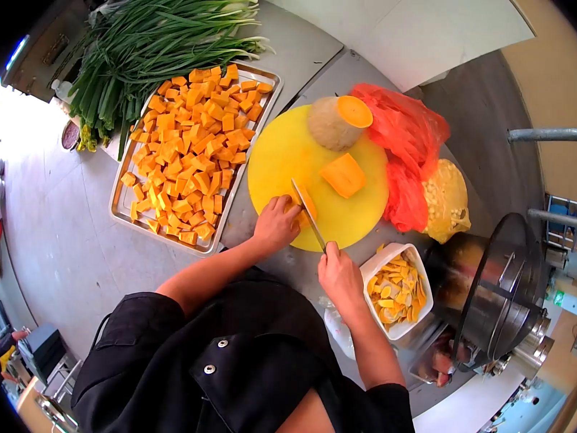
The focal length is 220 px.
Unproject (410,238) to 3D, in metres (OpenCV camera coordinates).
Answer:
(0.439, 0.076, 0.715)

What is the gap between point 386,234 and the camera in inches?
26.86

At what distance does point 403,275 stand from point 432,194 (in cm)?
29.8

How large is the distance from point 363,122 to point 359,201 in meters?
0.224

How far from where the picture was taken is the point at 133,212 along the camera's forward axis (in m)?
0.540

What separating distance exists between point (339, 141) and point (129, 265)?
1.510 m

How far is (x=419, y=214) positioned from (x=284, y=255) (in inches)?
15.90

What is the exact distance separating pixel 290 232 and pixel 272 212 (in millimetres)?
62

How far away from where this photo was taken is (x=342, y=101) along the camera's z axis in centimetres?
47.9

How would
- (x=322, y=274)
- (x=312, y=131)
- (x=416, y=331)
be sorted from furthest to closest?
(x=416, y=331) > (x=312, y=131) > (x=322, y=274)

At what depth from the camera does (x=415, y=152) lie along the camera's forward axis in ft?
1.869

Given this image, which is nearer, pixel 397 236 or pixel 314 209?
pixel 314 209

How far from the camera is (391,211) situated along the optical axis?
2.105 feet

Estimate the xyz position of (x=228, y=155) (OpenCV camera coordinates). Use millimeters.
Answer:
(-153, -155, 540)

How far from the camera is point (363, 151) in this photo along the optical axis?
0.589 meters

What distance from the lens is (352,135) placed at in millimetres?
509

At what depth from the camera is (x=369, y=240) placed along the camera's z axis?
2.205 ft

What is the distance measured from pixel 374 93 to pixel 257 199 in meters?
0.496

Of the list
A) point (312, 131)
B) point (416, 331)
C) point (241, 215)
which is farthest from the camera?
point (416, 331)

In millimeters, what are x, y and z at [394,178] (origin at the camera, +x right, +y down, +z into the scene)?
(302, -113, 580)

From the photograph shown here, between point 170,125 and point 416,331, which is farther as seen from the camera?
point 416,331

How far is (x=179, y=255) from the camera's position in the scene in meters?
1.299
